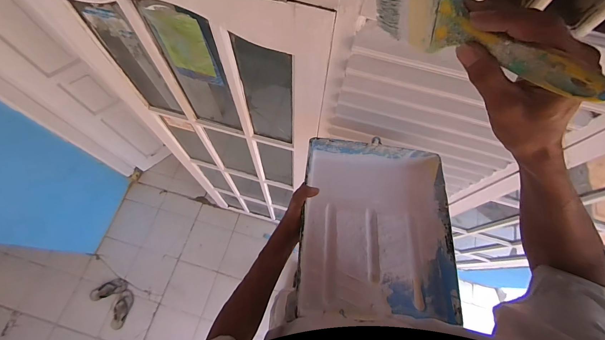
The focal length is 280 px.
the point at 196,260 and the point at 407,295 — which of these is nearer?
the point at 407,295

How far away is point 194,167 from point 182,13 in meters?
0.914

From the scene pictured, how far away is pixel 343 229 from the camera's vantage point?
0.559 m

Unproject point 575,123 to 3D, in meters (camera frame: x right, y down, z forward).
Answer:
(0.466, -0.080, 0.473)

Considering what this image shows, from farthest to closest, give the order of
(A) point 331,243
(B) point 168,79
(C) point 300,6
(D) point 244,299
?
(B) point 168,79 → (A) point 331,243 → (D) point 244,299 → (C) point 300,6

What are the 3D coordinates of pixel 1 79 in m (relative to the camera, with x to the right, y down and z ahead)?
(-1.333, -0.402, 1.264)

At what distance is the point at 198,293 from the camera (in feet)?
7.244

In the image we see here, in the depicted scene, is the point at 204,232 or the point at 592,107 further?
the point at 204,232

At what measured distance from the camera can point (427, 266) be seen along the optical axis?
544 mm

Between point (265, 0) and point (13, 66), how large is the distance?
4.870 ft

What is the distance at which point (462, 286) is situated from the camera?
2072 millimetres

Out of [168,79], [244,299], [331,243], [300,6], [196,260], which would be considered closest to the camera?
[300,6]

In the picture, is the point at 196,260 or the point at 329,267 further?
the point at 196,260

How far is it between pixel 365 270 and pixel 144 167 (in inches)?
93.68

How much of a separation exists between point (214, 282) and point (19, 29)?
1.867 meters

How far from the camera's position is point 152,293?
7.173 feet

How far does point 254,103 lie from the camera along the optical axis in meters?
2.736

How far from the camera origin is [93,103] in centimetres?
168.6

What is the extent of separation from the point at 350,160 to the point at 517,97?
0.404 m

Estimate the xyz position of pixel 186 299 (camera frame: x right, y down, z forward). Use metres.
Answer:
(-0.903, 1.018, 2.203)

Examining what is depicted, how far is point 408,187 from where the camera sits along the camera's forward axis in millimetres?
609

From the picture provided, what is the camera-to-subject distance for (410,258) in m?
0.551

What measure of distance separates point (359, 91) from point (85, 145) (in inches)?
80.15
